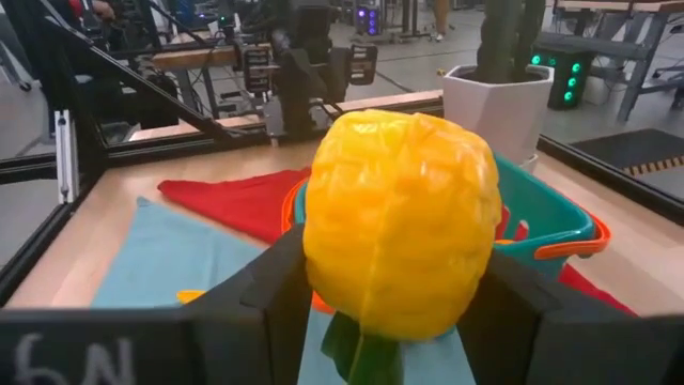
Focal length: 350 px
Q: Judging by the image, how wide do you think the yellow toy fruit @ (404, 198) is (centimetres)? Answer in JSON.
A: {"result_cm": 4.3}
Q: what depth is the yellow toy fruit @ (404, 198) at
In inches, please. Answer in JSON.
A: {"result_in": 2.7}
